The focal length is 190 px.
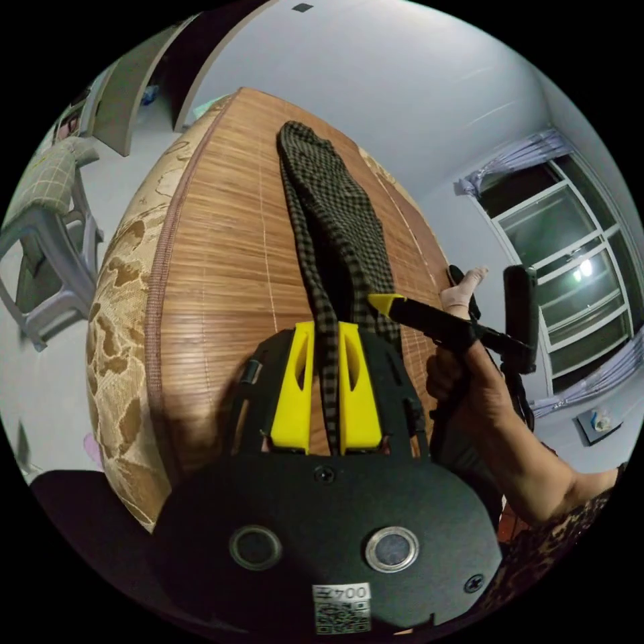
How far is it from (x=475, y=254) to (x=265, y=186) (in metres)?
2.29

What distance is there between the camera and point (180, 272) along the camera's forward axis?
0.448 ft

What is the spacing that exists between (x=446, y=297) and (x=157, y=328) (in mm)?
822

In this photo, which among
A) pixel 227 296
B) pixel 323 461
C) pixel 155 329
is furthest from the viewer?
pixel 227 296

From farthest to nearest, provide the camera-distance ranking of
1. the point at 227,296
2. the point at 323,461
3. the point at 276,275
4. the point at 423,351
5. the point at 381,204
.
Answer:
the point at 381,204 > the point at 423,351 > the point at 276,275 > the point at 227,296 > the point at 323,461

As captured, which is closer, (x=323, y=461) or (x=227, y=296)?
(x=323, y=461)

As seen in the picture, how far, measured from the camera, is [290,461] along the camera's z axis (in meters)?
0.05

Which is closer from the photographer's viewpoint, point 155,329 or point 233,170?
point 155,329

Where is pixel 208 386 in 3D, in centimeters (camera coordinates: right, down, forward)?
(-9.2, 4.5, 12.9)

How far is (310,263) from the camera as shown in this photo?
9.55 inches

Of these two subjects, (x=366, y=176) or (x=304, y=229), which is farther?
(x=366, y=176)

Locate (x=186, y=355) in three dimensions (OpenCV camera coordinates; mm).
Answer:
(-108, 21, 125)

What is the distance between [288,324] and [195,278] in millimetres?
103

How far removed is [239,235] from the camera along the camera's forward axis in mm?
190

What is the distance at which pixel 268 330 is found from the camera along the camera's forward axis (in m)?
0.18

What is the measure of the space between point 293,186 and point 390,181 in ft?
3.78

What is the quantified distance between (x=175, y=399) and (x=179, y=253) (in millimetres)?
129

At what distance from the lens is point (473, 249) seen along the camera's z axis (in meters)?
1.61

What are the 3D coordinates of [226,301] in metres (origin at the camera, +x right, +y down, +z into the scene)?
(-0.091, -0.025, 0.160)

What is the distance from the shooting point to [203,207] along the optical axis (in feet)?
0.54

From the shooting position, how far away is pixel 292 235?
0.25 metres

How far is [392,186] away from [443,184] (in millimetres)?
1576

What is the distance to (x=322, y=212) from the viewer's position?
0.857 ft
